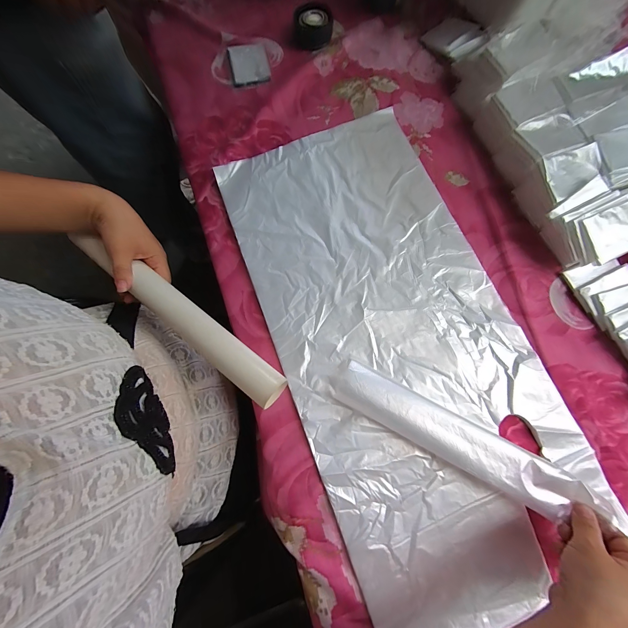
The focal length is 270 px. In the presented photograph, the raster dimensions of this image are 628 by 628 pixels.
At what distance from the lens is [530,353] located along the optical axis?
1.110 feet

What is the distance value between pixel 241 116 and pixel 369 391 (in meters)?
0.47

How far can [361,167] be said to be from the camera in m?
0.41

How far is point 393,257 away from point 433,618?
40.1cm

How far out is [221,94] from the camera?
17.66 inches

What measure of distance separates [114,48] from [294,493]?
0.66 meters

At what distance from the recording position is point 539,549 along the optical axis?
0.29m

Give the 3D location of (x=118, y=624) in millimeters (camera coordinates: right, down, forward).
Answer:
(-126, 199, 172)

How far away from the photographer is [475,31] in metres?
0.45

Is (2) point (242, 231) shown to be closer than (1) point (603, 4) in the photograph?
Yes

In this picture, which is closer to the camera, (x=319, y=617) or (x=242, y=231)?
(x=319, y=617)

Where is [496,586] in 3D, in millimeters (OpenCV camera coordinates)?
(190, 284, 280)

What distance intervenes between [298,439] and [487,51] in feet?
2.00

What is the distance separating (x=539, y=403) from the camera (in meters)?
0.32

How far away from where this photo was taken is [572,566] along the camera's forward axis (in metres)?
0.23

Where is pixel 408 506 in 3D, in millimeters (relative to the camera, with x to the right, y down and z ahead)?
(106, 215, 300)

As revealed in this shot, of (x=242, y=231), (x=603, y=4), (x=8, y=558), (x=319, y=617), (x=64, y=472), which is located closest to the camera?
(x=8, y=558)

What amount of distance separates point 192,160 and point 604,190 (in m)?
0.58

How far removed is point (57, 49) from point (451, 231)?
590 millimetres

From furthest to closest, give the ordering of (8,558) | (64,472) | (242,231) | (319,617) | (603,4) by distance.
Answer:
(603,4) > (242,231) > (319,617) > (64,472) > (8,558)

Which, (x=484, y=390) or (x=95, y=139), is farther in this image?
(x=95, y=139)

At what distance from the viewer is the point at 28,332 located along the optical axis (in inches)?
7.40

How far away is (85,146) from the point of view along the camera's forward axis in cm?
49.0
